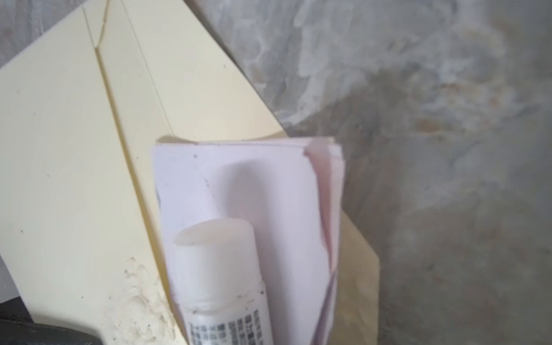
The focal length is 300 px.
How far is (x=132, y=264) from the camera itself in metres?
0.125

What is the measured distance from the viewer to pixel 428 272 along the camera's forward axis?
0.065 meters

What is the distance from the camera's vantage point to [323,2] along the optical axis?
0.245 ft

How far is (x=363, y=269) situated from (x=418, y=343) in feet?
0.072

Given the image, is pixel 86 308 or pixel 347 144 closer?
pixel 347 144

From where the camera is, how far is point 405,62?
0.064m

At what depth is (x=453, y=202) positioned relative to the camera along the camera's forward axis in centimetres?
6.1

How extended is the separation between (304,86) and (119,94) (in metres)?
0.077

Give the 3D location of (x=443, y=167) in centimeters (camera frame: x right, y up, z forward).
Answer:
(3.6, 0.1, 6.1)

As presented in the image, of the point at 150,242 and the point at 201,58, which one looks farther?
the point at 150,242

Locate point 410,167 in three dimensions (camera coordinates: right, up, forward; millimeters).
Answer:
(30, 1, 66)

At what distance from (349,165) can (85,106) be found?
10.8 cm

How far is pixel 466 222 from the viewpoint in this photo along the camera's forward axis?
2.34 inches

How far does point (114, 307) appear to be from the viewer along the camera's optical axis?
5.08 inches

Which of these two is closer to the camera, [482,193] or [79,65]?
[482,193]

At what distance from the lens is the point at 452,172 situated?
0.198ft

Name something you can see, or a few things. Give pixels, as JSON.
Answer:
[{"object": "folded letter", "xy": [253, 188]}]

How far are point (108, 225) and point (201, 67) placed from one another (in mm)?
74
